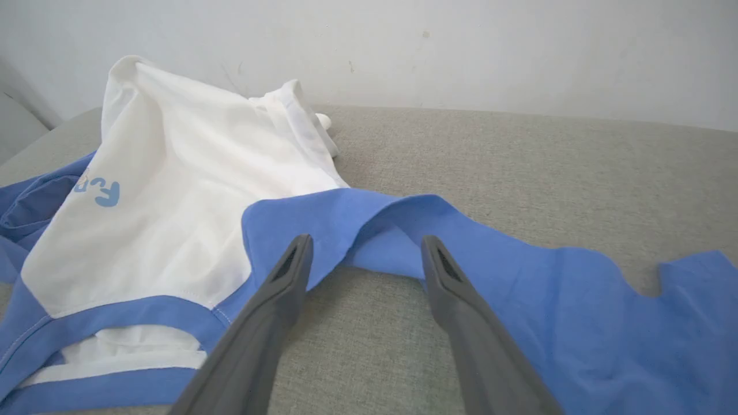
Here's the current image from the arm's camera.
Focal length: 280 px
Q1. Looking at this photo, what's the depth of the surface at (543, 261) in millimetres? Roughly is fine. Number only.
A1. 177

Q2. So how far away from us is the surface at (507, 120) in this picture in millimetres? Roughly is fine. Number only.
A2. 328

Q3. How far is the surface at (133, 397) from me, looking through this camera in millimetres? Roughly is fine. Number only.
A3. 158

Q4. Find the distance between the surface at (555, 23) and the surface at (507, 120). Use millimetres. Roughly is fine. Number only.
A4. 172

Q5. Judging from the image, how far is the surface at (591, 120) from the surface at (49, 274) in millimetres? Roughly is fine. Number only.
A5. 525

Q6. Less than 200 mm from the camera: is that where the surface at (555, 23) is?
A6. No

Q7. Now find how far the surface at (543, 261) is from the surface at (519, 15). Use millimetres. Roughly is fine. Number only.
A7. 360

